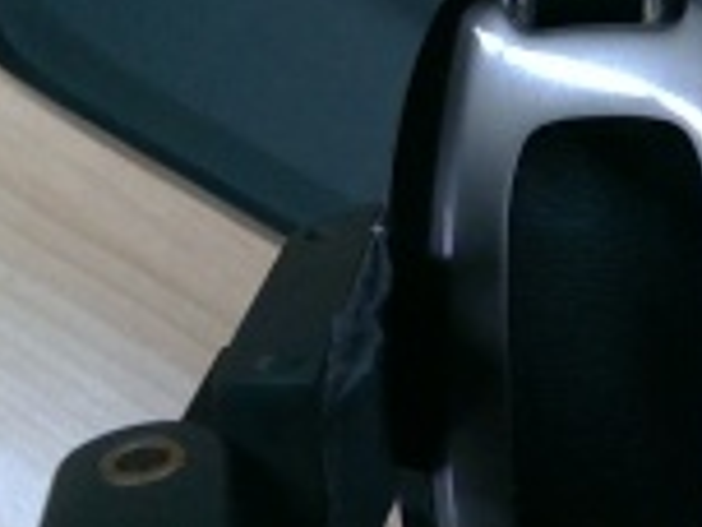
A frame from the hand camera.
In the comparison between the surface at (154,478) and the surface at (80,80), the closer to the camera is the surface at (154,478).
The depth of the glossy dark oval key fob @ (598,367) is 8.8 cm.
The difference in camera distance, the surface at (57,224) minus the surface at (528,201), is 27.3 cm.
